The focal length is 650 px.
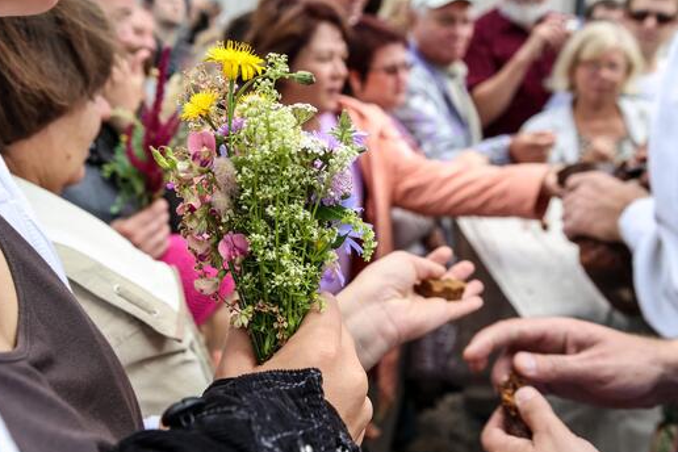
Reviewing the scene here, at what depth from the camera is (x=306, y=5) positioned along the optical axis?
2855 mm

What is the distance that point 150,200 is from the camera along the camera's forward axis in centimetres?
217

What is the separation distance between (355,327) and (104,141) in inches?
48.7

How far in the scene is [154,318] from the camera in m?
1.35

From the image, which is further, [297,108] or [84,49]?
[84,49]

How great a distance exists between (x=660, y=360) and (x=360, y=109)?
167 centimetres

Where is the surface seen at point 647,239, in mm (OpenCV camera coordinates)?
(949, 43, 2037)

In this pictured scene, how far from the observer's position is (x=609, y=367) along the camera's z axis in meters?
1.68

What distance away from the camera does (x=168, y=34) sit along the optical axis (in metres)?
6.09

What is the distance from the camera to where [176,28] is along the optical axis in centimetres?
637

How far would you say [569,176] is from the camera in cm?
258

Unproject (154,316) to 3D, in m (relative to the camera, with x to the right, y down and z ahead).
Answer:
(-0.39, 0.19, 1.35)

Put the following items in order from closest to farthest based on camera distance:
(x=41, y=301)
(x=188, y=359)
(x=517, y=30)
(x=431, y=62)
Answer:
(x=41, y=301) < (x=188, y=359) < (x=431, y=62) < (x=517, y=30)

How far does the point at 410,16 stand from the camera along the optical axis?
223 inches

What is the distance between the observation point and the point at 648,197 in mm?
2283

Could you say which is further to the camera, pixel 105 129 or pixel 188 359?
pixel 105 129

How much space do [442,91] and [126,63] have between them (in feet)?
8.71

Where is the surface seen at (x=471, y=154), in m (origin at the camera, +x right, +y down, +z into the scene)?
(0.70, -0.38, 3.48)

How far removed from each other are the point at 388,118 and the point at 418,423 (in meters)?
2.02

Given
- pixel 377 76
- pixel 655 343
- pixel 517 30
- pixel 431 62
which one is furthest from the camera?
pixel 517 30

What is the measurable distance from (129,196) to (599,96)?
2924 millimetres

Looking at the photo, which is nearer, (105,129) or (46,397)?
(46,397)

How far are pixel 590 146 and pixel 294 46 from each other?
187 cm
